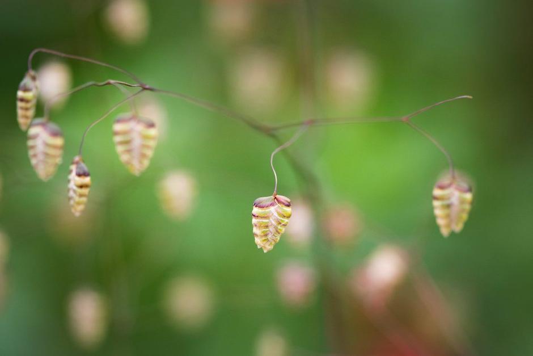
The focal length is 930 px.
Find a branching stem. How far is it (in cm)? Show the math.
Pixel: (228, 113)
Endpoints: (28, 65), (446, 150)
Apparent span = √((446 - 28)² + (150 - 65)²) = 427 px
Actual span ≈ 4.1 cm
Distance = focal length · actual span / apparent span = 930 · 4.1 / 427 = 8.9 cm
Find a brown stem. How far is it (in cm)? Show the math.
Pixel: (80, 58)
Endpoints: (31, 51), (143, 83)
Apparent span = √((143 - 31)² + (83 - 51)²) = 116 px
Actual span ≈ 1.1 cm
Distance = focal length · actual span / apparent span = 930 · 1.1 / 116 = 8.8 cm
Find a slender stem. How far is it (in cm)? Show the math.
Pixel: (362, 119)
Endpoints: (270, 129), (471, 97)
Apparent span = √((471 - 270)² + (129 - 97)²) = 204 px
Actual span ≈ 2.0 cm
Distance = focal length · actual span / apparent span = 930 · 2.0 / 204 = 9.1 cm
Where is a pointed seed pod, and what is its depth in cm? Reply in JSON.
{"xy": [134, 141], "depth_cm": 8.7}
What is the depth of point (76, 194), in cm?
8.4
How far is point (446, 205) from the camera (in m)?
0.087
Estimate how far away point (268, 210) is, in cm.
8.0
